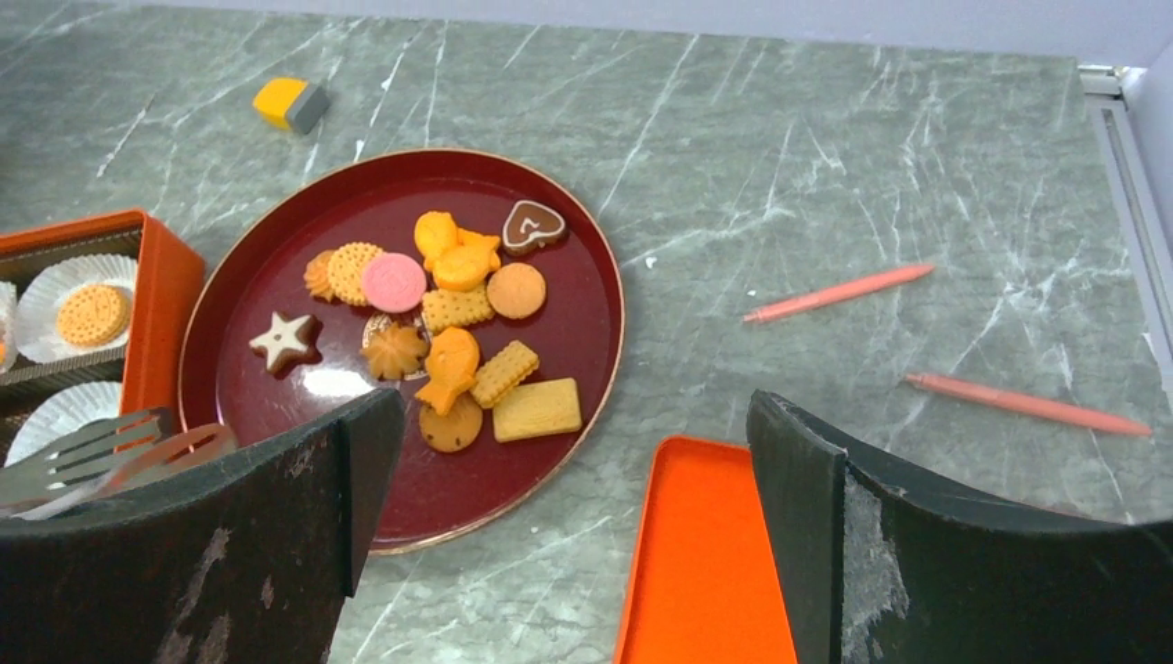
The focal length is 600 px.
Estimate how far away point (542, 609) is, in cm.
34.4
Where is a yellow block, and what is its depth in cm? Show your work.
Position in the image: (284, 100)
Opposite edges: (262, 88), (320, 117)
Size in the image = √((320 - 262)² + (117 - 88)²) = 65 px
True size ≈ 5.5 cm
Depth = focal length · true size / size in the image = 600 · 5.5 / 65 = 50.8 cm
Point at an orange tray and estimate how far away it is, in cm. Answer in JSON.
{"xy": [706, 554], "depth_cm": 35.1}
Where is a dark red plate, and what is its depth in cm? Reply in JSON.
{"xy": [242, 291], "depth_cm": 44.6}
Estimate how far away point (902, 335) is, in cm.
40.7
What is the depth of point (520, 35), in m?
0.565
